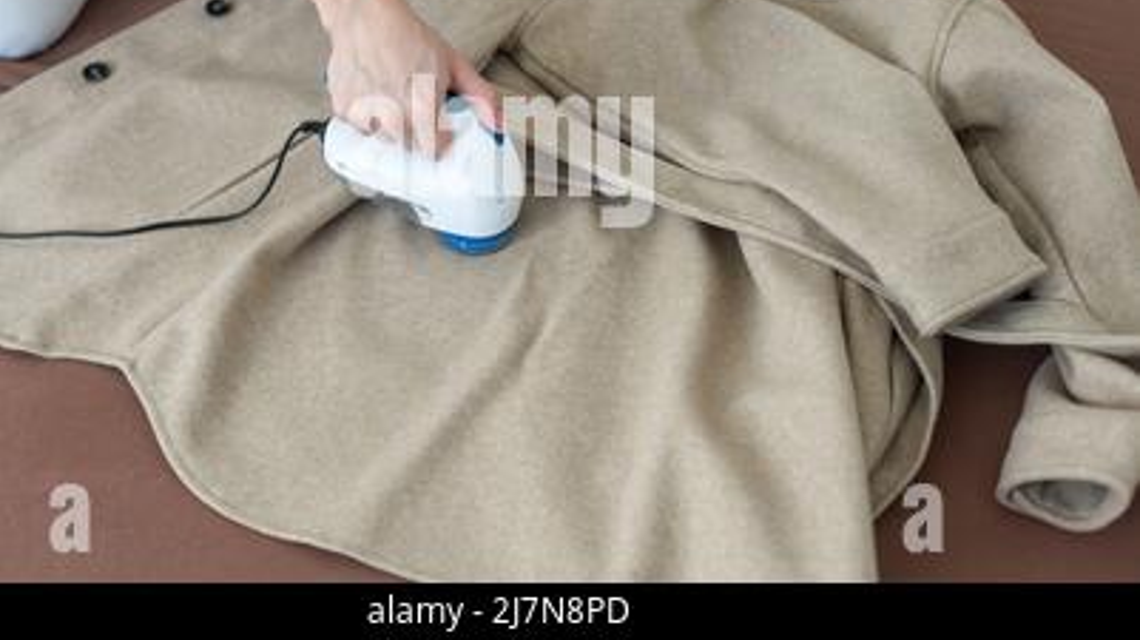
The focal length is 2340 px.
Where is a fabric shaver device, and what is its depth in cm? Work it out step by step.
Location: (439, 183)
Edge pixels: (325, 143), (521, 203)
Apparent size = sqrt((521 - 325)^2 + (203 - 143)^2) = 205 px
Actual size ≈ 13.0 cm
Distance = focal length * actual size / apparent size = 2340 * 13.0 / 205 = 148.4 cm
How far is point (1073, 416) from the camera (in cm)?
141.9
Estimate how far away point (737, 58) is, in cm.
160.3
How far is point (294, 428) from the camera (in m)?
1.454
